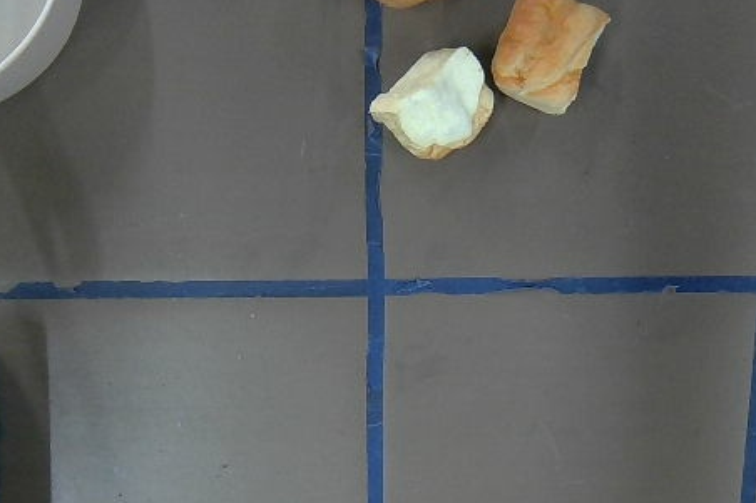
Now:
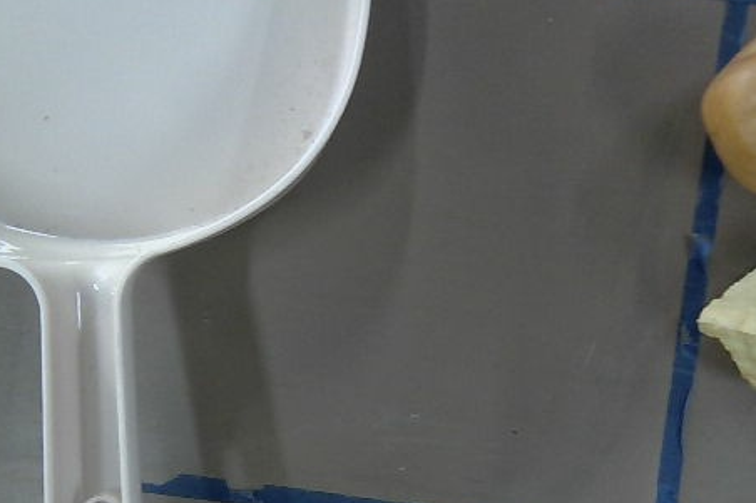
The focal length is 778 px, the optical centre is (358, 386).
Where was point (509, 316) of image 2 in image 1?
[237, 130]
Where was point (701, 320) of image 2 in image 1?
[371, 110]
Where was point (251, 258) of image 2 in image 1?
[40, 112]
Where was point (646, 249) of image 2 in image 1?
[330, 65]
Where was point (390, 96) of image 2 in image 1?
out of view
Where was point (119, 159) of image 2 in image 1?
out of view
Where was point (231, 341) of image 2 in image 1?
[37, 177]
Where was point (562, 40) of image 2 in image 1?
out of view
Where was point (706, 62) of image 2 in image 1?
out of view
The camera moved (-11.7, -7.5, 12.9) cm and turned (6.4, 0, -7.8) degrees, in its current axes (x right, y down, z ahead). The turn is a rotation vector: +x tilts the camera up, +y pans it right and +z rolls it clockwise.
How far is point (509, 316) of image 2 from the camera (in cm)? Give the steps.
Same point in image 1: (237, 130)
Lens distortion: small
Without the rotation = (237, 130) rotated by (-6.4, 0, 7.8) degrees = (270, 210)
Disparity in x = 270 - 509 = -239 px
Pixels from centre = 270 - 358 = -88 px
Depth = (focal length * move right - pixels from centre * move ahead) / disparity = (778 * (-11.7) - (-88) * 12.9) / (-239) = (-9102.6 - (-1135.2)) / (-239) = -7967.4 / (-239) = 33.3 cm
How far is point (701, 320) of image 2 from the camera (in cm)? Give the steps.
Same point in image 1: (371, 110)
Lens distortion: small
Without the rotation = (371, 110) rotated by (-6.4, 0, 7.8) degrees = (401, 208)
Disparity in x = 401 - 701 = -300 px
Pixels from centre = 401 - 358 = 43 px
Depth = (focal length * move right - pixels from centre * move ahead) / disparity = (778 * (-11.7) - 43 * 12.9) / (-300) = (-9102.6 - 554.7) / (-300) = -9657.3 / (-300) = 32.2 cm
